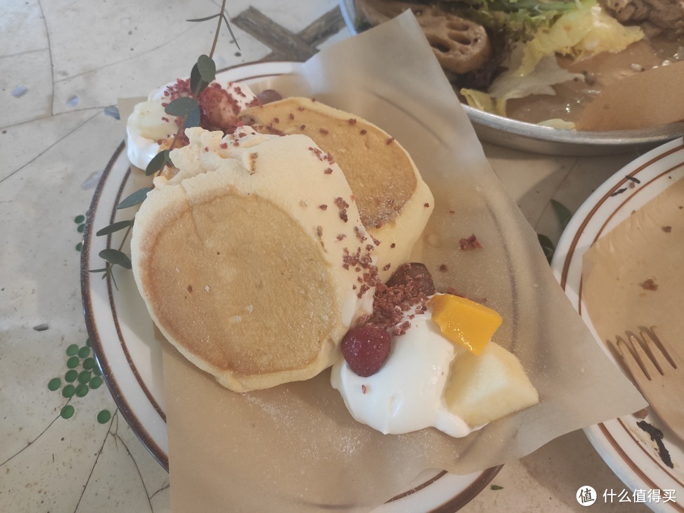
The cherry at pixel column 366, row 349: more than 40 centimetres from the lens or not? True or false? -> false
For this image, is the camera closer to the pancake golden crust at pixel column 250, row 259 or not, when compared with the spot at column 665, row 79? True or false? -> true
Find the distance between the apple slice at pixel column 487, row 386 and the camera. (Unit: cm) No need to be exact. -> 26
If you stretched a string from the mango cube at pixel column 464, row 321 straight to the apple slice at pixel column 487, row 386, how long would it be in cm? No need to be exact. -> 3
depth from camera for the mango cube
(Unit: cm) No need to be exact. -> 26
Depth reading at the spot at column 150, row 372 in cm? No need to be exact. -> 28
